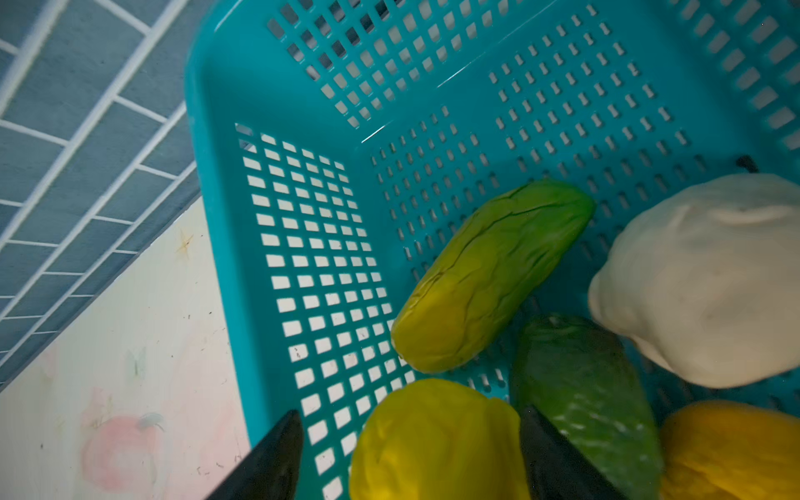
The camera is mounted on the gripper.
**Question:** To make the yellow lemon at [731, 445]'s bounding box enclose the green fruit at [506, 248] as well, do you extend it on the left or right side?
**Answer:** left

**Question:** During a left-to-right gripper sweep in the camera's view, is the yellow lemon reached before or after the gripper's present spot?
**Answer:** after

**Question:** If y coordinates were measured upward from the bottom edge of the photo, which of the yellow lemon or the green fruit at [506, 248] would have the larger y?
**Answer:** the green fruit

